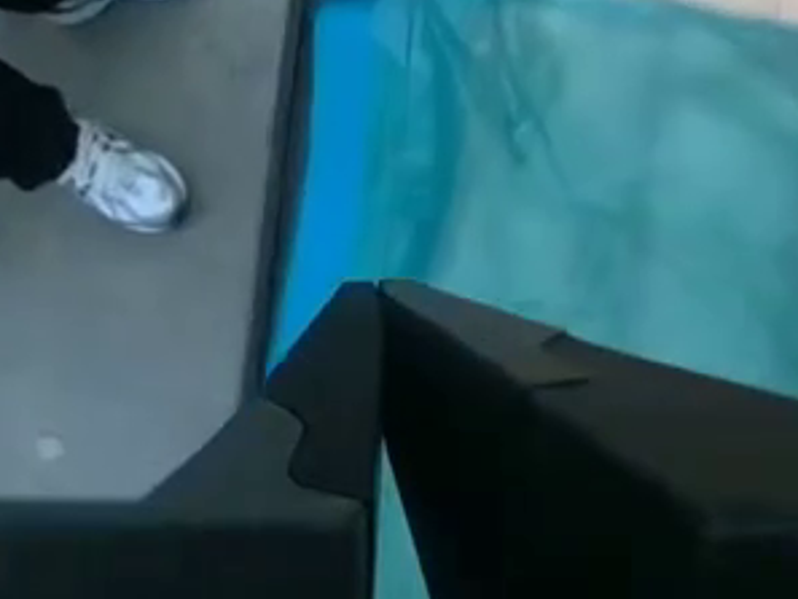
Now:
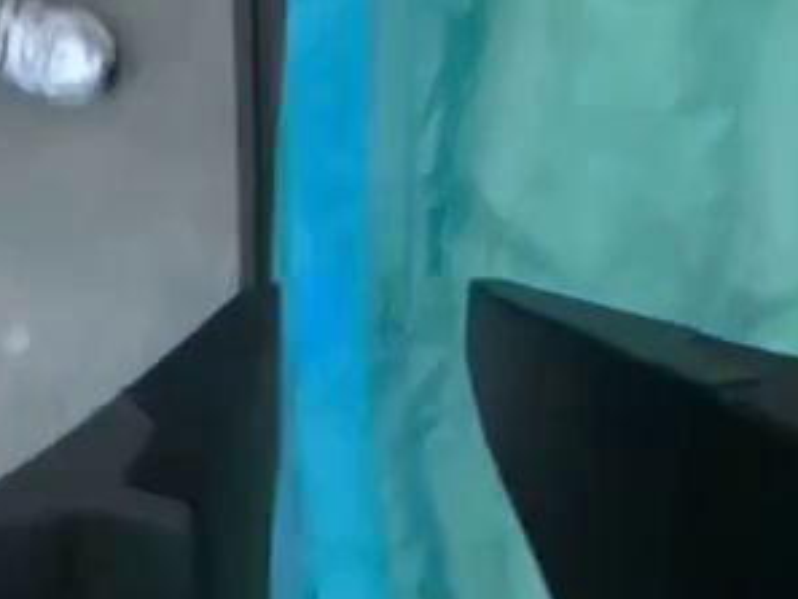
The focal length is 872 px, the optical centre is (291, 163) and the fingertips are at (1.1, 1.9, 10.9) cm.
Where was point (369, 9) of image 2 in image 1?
[360, 207]
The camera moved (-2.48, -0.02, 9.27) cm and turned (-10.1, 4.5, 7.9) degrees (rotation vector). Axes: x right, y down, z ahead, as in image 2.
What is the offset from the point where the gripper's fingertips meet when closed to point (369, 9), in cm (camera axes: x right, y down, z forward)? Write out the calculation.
In image 1: (360, 207)
Lens distortion: small
Without the rotation = (360, 207) rotated by (10.1, -4.5, -7.9) degrees = (286, 48)
Parallax in x = 286 − 369 = -83 px
Pixels from centre = 286 − 291 = -5 px
Depth = (focal length × move right − pixels from centre × move ahead) / parallax = (872 × (-2.48) − (-5) × 9.27) / (-83) = (-2162.56 − (-46.35)) / (-83) = -2116.21 / (-83) = 25.5 cm
Right of the camera = (x − centre x) × depth / focal length = (369 − 291) × 25.5 / 872 = 2.3 cm
Down from the camera = (y − centre y) × depth / focal length = (9 − 163) × 25.5 / 872 = -4.5 cm
From the fingertips = (right, down, depth) − fingertips = (2.3, -4.5, 25.5) − (1.1, 1.9, 10.9) = (1.2, -6.4, 14.6) cm
Would the fingertips close on that exact spot? no
